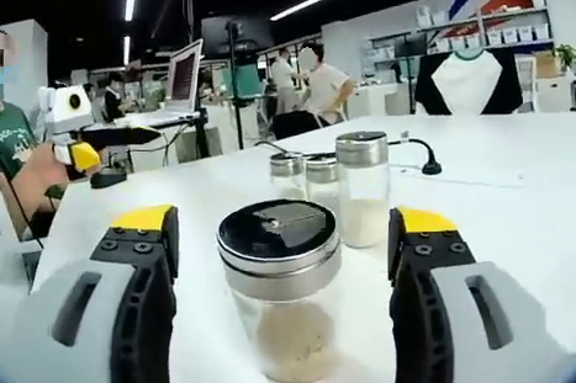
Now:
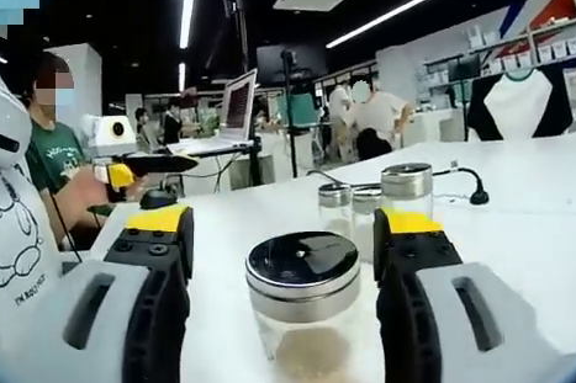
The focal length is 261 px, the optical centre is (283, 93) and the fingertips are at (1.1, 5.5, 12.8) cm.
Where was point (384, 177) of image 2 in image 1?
[338, 145]
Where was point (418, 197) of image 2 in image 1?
[374, 165]
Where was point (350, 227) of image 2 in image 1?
[305, 195]
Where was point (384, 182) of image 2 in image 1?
[338, 151]
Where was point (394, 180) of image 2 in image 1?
[348, 148]
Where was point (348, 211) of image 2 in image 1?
[301, 180]
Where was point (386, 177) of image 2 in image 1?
[341, 145]
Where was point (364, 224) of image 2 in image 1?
[318, 193]
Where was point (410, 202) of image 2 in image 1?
[364, 170]
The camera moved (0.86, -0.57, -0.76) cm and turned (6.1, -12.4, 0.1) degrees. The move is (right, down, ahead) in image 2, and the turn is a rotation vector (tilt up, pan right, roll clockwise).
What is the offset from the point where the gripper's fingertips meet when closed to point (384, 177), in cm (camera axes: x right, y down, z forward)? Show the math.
In image 1: (338, 145)
Lens distortion: too large to triangulate
Estimated depth: about 23.7 cm
Right of the camera: about 10.1 cm
Down from the camera: about 8.5 cm
Offset = (right, down, depth) - fingertips = (10.1, 8.5, 23.7) - (1.1, 5.5, 12.8) = (9.0, 3.0, 10.9) cm
Would the fingertips close on that exact spot? no
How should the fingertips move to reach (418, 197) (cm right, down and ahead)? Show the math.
In image 1: (374, 165)
Lens distortion: too large to triangulate
Estimated depth: about 21.1 cm
Right of the camera: about 13.0 cm
Down from the camera: about 10.0 cm
Offset = (right, down, depth) - fingertips = (13.0, 10.0, 21.1) - (1.1, 5.5, 12.8) = (11.9, 4.5, 8.3) cm
Would the fingertips close on that exact spot? no
